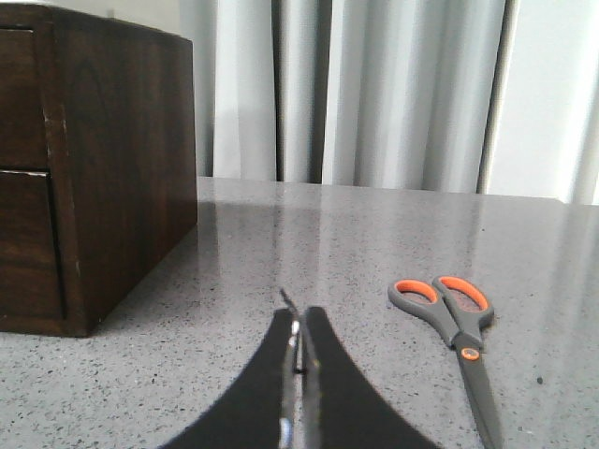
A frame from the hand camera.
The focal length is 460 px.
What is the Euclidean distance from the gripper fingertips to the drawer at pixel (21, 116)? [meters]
0.236
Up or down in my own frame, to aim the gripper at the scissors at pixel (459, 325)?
down
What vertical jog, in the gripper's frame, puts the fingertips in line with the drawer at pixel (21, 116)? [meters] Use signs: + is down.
-0.031
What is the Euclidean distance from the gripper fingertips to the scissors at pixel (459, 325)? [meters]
0.248
